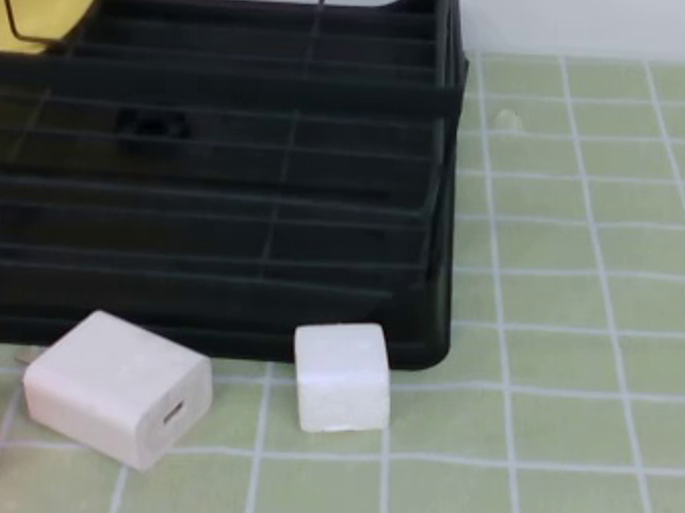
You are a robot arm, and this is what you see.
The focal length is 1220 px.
### Is point (453, 445) in excess of 20 centimetres from the lens? Reply YES or NO.
YES

### What is the distance between point (667, 308) and point (178, 261), measured point to point? (Unit: centimetres) A rough figure will do.
22 centimetres

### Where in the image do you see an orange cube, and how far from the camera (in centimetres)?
Not found

